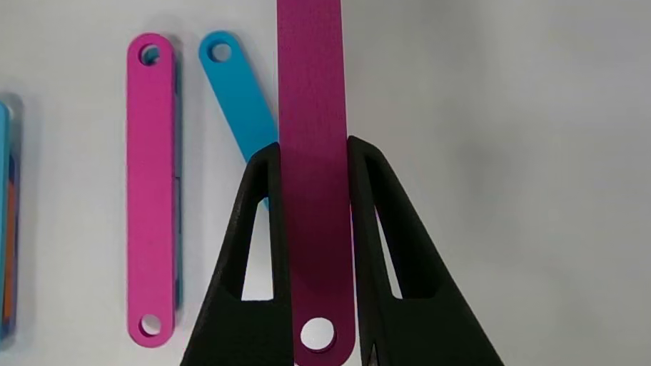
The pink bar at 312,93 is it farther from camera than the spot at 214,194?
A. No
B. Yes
A.

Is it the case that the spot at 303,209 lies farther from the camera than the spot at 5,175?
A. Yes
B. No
B.

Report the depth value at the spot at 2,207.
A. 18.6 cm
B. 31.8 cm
A.

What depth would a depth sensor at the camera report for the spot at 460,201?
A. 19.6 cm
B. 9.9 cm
A.

